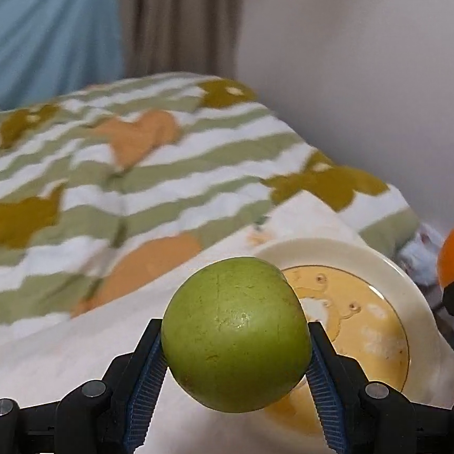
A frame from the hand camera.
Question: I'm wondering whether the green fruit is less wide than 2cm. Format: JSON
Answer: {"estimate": false}

